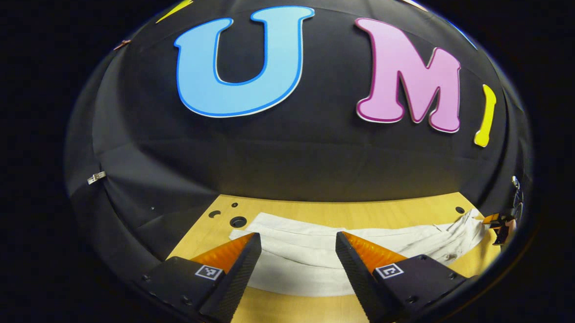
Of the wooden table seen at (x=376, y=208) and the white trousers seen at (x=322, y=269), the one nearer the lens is the white trousers.
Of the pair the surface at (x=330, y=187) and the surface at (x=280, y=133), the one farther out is the surface at (x=330, y=187).
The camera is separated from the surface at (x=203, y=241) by 14 in.
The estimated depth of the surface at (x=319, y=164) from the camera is 15 in.
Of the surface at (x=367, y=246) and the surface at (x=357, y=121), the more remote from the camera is the surface at (x=357, y=121).
